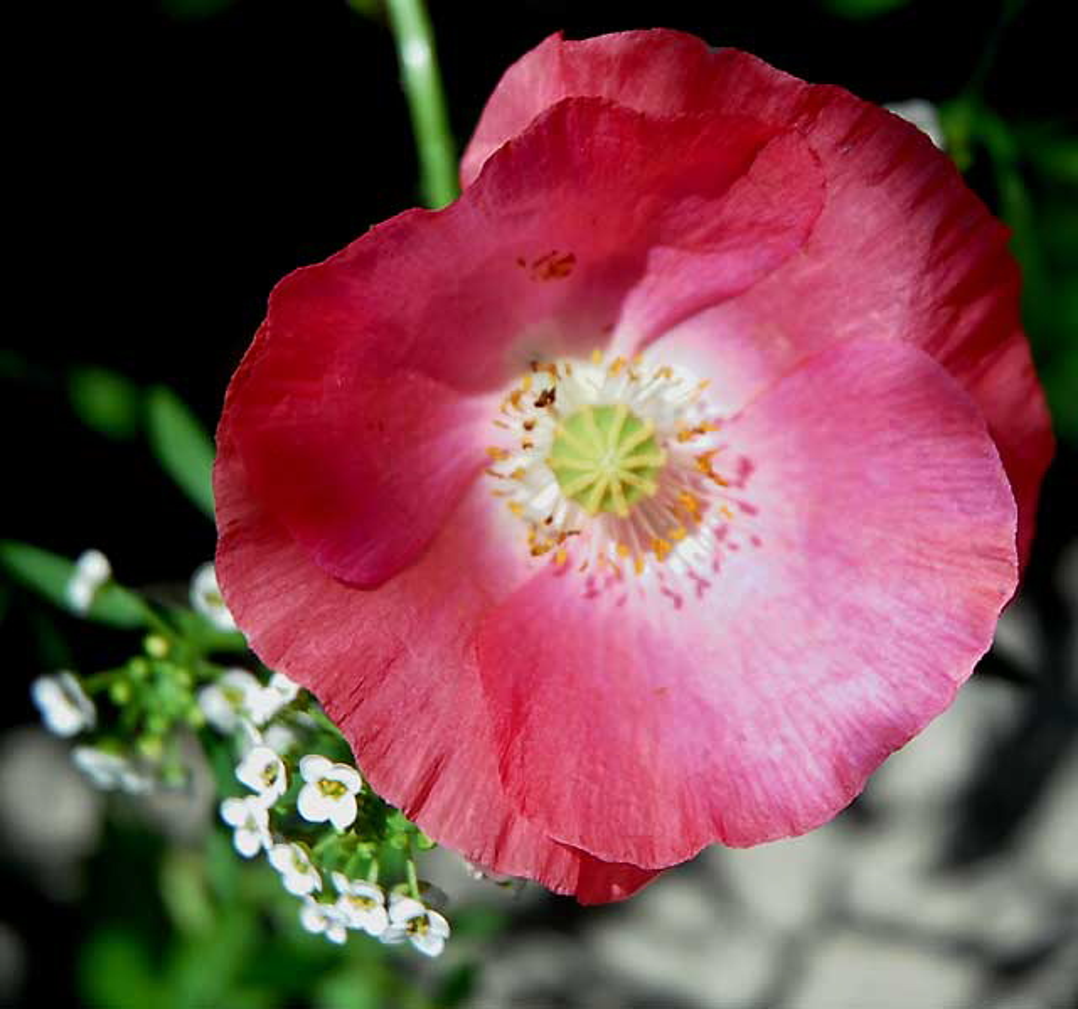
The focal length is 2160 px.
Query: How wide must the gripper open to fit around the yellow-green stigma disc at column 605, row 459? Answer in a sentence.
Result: It measures about 10 mm.
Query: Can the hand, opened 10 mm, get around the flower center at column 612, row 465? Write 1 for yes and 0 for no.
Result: 0
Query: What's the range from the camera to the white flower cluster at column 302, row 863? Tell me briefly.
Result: 185 mm.
